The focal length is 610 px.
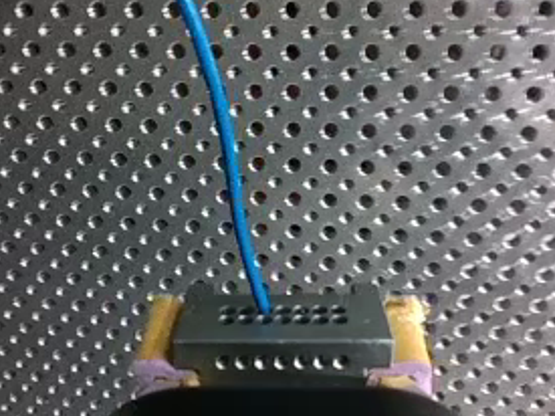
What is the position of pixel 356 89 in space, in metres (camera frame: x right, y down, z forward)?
(0.041, -0.061, 0.316)

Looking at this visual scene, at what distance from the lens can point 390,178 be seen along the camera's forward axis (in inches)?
13.04

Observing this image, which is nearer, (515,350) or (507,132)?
(507,132)

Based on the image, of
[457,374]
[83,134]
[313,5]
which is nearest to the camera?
[313,5]

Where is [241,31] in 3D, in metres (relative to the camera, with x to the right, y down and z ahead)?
(-0.018, -0.089, 0.312)

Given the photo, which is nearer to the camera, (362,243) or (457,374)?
(362,243)

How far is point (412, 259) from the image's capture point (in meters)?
0.348

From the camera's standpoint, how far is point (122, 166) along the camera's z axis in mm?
350

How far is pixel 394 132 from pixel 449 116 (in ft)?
0.093

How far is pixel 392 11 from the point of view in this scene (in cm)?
29.9

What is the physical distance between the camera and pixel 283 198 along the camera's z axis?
34.4 cm

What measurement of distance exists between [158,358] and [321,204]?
23.3 cm

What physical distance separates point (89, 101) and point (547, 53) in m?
0.238

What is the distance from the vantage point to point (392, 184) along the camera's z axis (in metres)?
0.333

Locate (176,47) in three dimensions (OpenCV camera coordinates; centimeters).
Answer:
(-5.3, -8.4, 32.4)

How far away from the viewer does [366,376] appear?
0.115m

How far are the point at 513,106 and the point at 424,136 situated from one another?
0.148 ft

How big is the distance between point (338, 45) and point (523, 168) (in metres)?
0.118

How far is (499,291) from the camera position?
34.8 cm

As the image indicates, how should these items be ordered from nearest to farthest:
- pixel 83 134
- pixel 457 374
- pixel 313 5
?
1. pixel 313 5
2. pixel 83 134
3. pixel 457 374

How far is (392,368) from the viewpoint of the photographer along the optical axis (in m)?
0.115

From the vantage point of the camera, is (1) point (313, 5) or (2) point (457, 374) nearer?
(1) point (313, 5)
